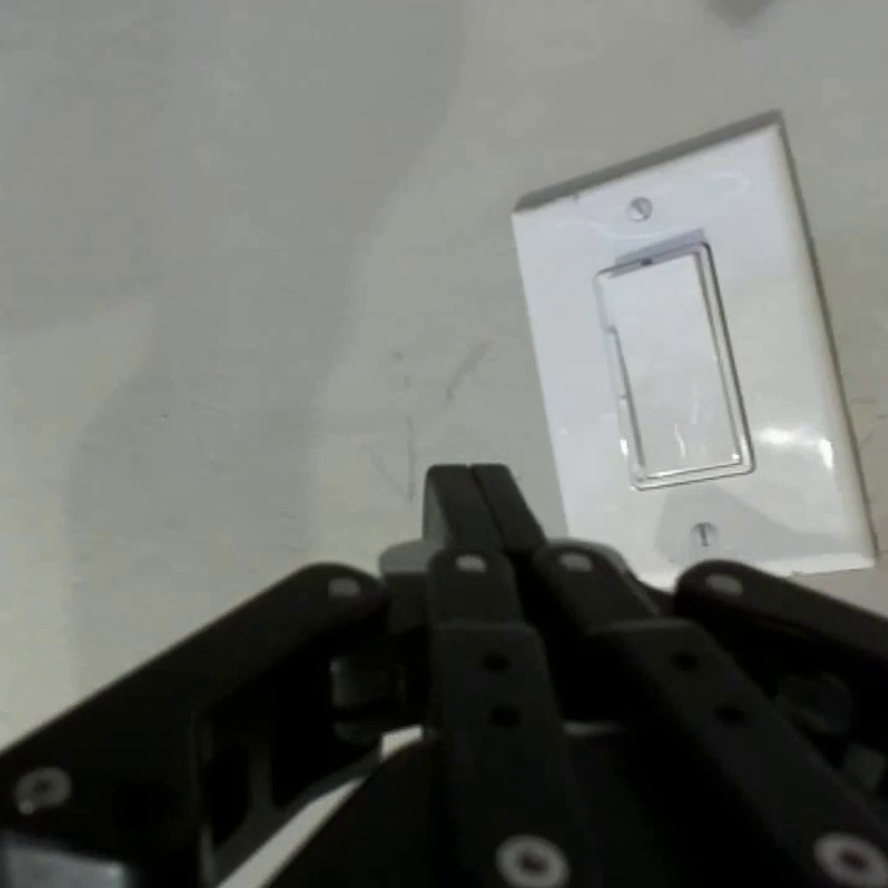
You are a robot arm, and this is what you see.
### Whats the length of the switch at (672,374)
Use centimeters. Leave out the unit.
6.6

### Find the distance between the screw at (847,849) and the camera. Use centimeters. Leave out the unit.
7.0

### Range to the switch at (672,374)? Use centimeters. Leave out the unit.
26.1

